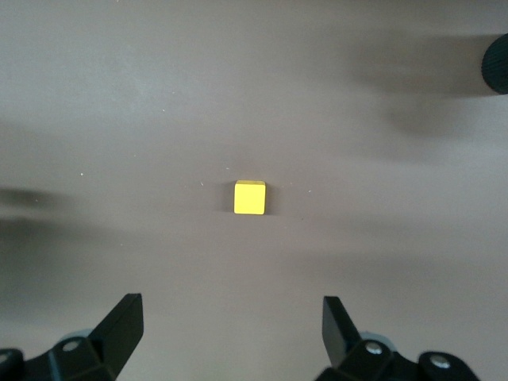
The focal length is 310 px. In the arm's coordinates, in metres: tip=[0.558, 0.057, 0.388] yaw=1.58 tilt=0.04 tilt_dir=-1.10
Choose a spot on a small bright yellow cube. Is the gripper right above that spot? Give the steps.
Small bright yellow cube: pixel (249, 192)
Going straight down, the gripper lands at: (255, 200)
Gap right in the image ≈ -0.009 m
Gap up in the image ≈ 0.013 m
Image right, in the arm's axes = (cos(yaw), sin(yaw)) = (cos(1.58), sin(1.58)) = (-0.009, 1.000)
Image up, in the arm's axes = (-sin(yaw), cos(yaw)) = (-1.000, -0.009)
Move = gap right * image right + gap up * image up = -0.009 * (-0.009, 1.000) + 0.013 * (-1.000, -0.009) = (-0.013, -0.009) m
Target = tip + move = (0.558, 0.057) + (-0.013, -0.009) = (0.545, 0.048) m
Distance to move = sqrt((-0.013)^2 + (-0.009)^2) = 0.016 m
Lined up (within 0.02 m)? 0.016 < 0.02, so yes
